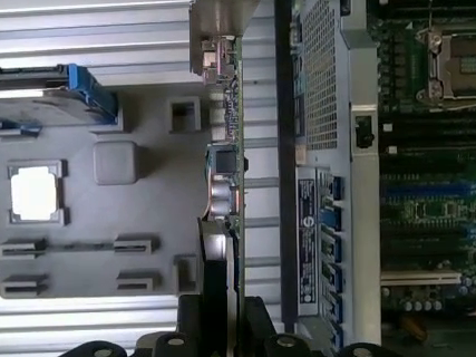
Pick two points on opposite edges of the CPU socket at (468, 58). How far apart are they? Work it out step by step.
Real size: about 6.8 cm
Endpoints: (467, 26), (471, 100)
Size in pixels = sqrt((471 - 467)^2 + (100 - 26)^2) = 74 px
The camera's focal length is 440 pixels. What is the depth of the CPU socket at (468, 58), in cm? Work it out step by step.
Depth = focal length * real size / size in pixels = 440 * 6.8 / 74 = 40.4 cm
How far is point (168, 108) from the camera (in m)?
0.390
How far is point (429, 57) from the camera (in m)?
0.401
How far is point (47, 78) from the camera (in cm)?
28.1
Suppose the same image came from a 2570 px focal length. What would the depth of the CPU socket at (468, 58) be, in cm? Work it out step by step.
Depth = focal length * real size / size in pixels = 2570 * 6.8 / 74 = 236.2 cm
